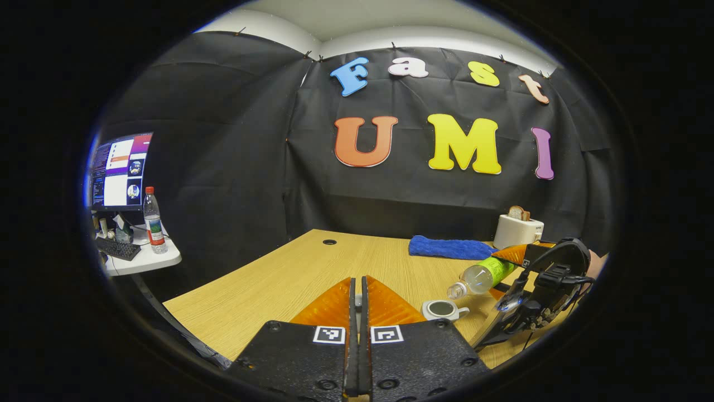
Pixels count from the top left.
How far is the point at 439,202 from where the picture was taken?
28.1 inches
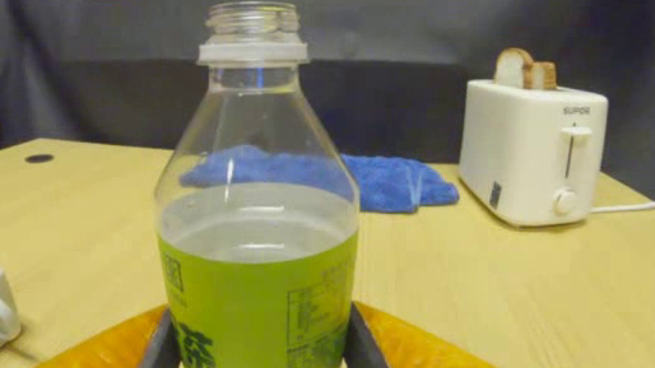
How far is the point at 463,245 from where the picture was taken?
15.9 inches
